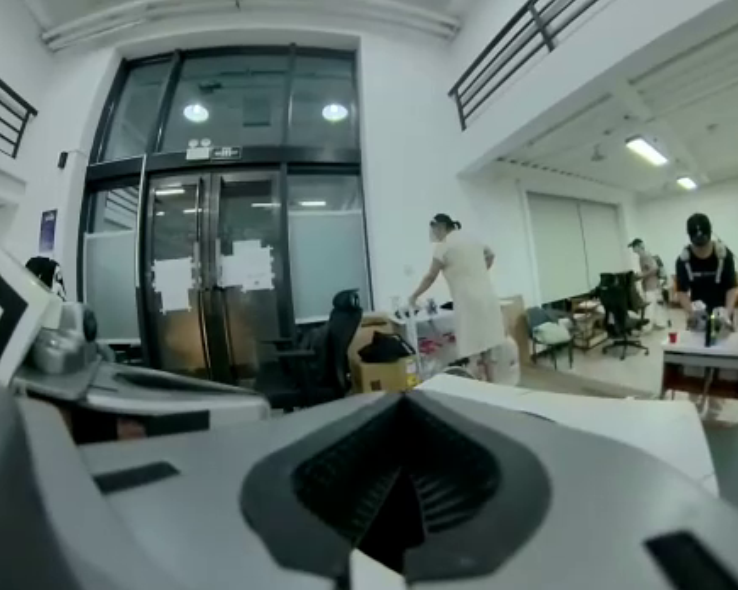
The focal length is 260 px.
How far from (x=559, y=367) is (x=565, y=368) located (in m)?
0.105

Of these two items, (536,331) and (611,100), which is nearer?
(611,100)

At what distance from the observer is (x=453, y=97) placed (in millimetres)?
2824

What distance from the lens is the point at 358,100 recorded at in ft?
9.041

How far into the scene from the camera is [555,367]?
2574 mm

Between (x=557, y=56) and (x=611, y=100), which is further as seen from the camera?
(x=611, y=100)

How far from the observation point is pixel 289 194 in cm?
276.2

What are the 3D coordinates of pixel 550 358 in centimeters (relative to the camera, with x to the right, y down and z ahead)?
(239.3, 92.4, 291.9)

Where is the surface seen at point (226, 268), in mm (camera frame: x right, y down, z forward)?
(-1527, -251, 2616)

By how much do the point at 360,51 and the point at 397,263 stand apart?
9.696 ft

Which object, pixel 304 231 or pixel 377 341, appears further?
pixel 304 231

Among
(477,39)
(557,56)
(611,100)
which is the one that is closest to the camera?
(557,56)

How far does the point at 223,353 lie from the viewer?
102.94 inches

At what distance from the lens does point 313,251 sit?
2.841 meters

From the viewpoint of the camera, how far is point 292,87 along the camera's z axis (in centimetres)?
267.7

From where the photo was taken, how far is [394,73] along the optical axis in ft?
8.696

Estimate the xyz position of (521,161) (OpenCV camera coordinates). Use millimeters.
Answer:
(2148, -1880, 2935)

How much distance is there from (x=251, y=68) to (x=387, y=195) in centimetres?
260.5

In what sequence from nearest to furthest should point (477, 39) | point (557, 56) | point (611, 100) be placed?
point (557, 56) < point (611, 100) < point (477, 39)

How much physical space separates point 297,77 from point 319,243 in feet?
7.602

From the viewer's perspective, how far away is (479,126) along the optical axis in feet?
7.425

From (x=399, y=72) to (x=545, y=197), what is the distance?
2.983 meters

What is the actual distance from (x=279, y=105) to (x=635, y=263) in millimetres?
6961
